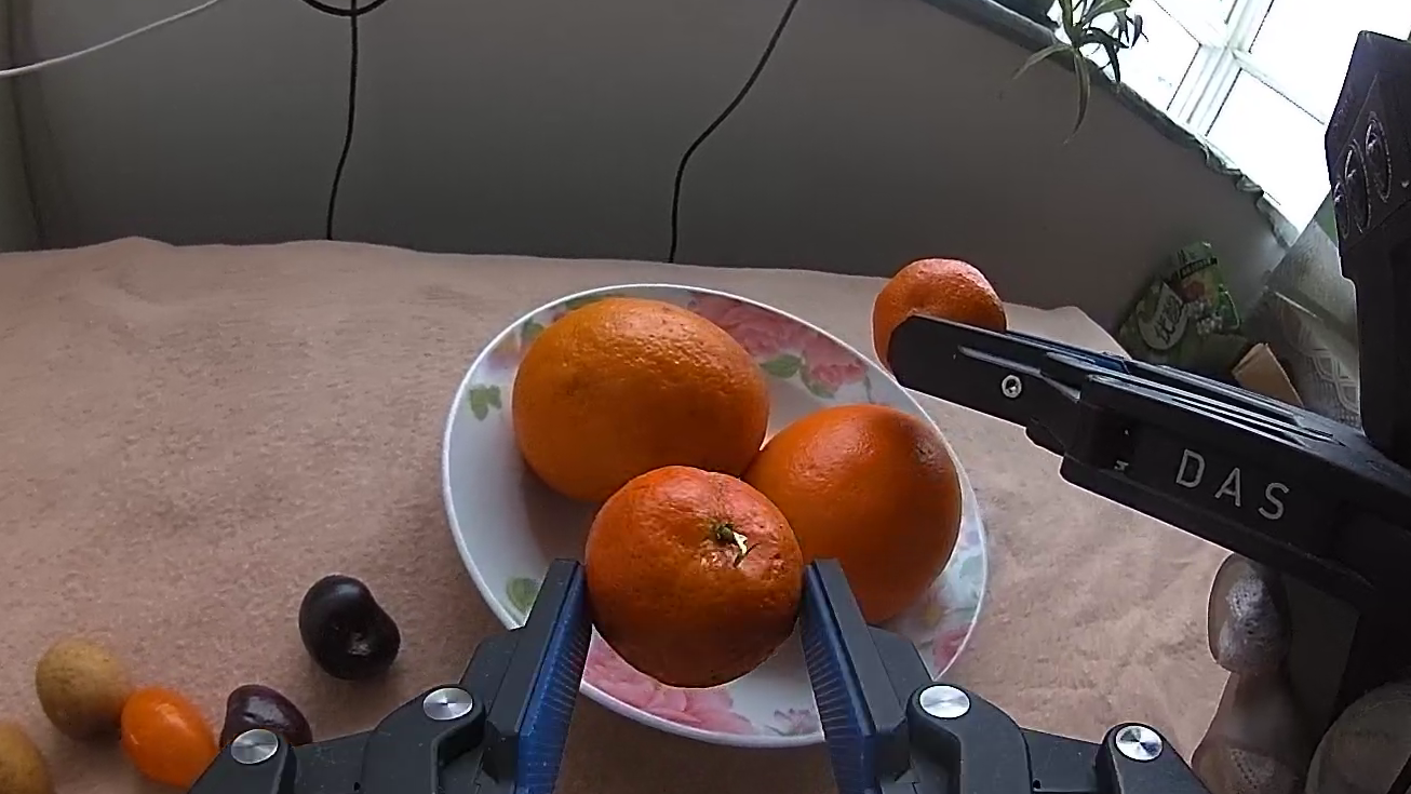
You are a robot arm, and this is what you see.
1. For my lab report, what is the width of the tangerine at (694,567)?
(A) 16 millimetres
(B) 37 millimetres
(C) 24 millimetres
(B)
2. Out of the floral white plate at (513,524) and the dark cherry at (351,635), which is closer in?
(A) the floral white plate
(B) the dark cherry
(B)
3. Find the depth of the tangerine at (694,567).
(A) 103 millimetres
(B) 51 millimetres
(A)
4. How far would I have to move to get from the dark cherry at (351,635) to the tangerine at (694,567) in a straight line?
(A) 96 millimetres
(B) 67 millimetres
(A)
